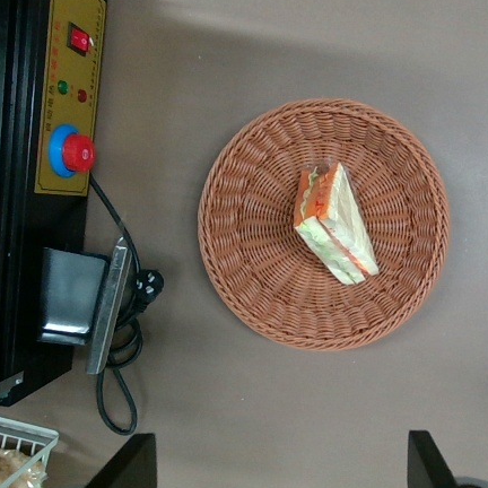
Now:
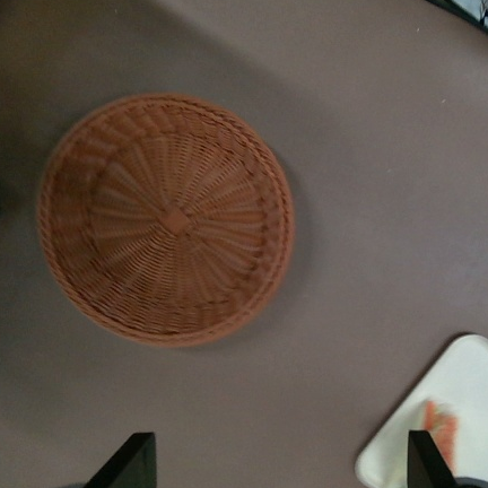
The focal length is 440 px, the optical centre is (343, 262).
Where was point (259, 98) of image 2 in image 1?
[355, 81]
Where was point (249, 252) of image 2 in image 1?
[400, 228]
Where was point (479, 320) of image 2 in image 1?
out of view
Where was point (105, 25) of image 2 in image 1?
[194, 73]
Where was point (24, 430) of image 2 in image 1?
[255, 473]
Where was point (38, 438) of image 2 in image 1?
[270, 476]
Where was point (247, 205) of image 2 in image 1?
[383, 184]
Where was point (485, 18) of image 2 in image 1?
out of view
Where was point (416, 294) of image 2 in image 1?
out of view
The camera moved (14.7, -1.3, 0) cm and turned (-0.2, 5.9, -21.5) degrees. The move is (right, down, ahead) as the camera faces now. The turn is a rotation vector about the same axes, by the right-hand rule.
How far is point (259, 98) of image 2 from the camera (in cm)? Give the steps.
Same point in image 1: (355, 81)
Lens distortion: small
Corrected for the turn = (355, 81) rotated by (0.2, -5.9, 21.5) degrees = (376, 89)
Parallax in x = 376 - 259 = 117 px
Pixels from centre = 376 - 343 = 33 px
Depth = (focal length * move right - pixels from centre * move ahead) / parallax = (440 * 14.7 - 33 * 0) / 117 = (6468 - 0) / 117 = 6468 / 117 = 55.3 cm
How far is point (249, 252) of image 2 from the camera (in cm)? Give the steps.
Same point in image 1: (400, 228)
Lens distortion: small
Corrected for the turn = (400, 228) rotated by (0.2, -5.9, 21.5) degrees = (364, 242)
Parallax in x = 364 - 249 = 115 px
Pixels from centre = 364 - 343 = 21 px
Depth = (focal length * move right - pixels from centre * move ahead) / parallax = (440 * 14.7 - 21 * 0) / 115 = (6468 - 0) / 115 = 6468 / 115 = 56.2 cm
